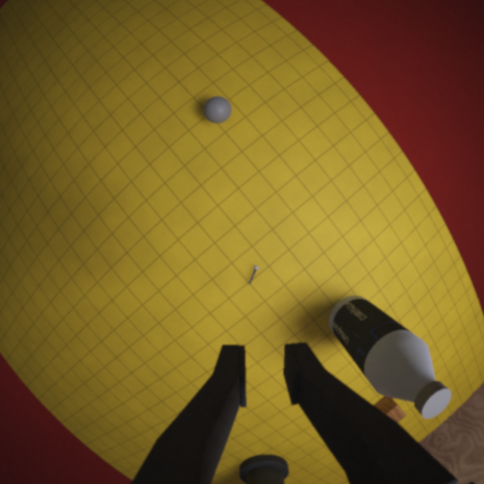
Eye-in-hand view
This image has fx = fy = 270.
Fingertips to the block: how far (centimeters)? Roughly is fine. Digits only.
37
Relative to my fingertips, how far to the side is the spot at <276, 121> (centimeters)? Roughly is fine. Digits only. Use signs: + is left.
-3
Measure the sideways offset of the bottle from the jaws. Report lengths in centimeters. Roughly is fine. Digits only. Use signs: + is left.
-12
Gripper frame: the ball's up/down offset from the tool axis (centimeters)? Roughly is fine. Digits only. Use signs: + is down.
-19
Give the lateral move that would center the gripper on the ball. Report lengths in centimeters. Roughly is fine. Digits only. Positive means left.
4
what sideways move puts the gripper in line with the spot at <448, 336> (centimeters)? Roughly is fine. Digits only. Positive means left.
-34
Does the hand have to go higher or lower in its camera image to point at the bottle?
down
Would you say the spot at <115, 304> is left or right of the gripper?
left
